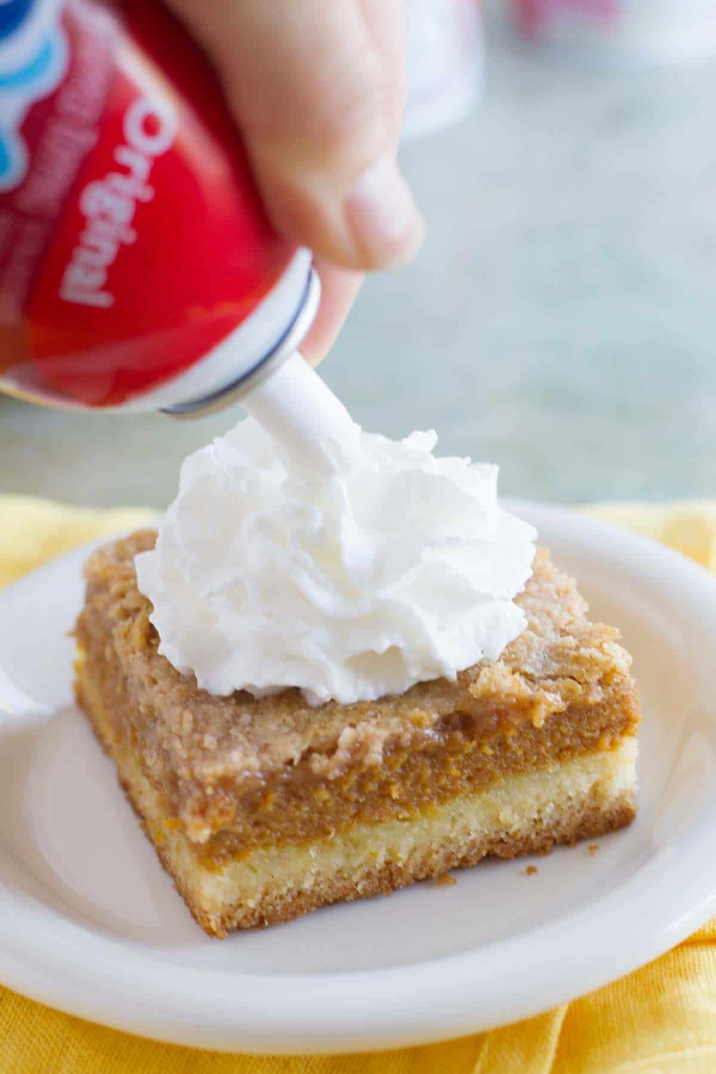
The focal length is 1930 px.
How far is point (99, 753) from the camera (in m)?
0.323
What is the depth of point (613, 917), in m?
0.264
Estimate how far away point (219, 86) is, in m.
0.229
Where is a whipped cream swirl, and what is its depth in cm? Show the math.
Pixel: (333, 567)
Edges: (139, 574), (529, 564)
Span in pixels = sqrt((529 - 139)^2 + (574 - 564)^2) = 390 px
Actual span ≈ 5.9 cm
Distance from the camera = focal length * actual span / span in pixels = 1930 * 5.9 / 390 = 29.2 cm
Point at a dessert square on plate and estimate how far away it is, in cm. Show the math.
Pixel: (360, 762)
Edges: (115, 758), (635, 754)
Span in pixels = sqrt((635 - 115)^2 + (758 - 754)^2) = 520 px
Actual span ≈ 7.7 cm
Distance from the camera = focal length * actual span / span in pixels = 1930 * 7.7 / 520 = 28.6 cm
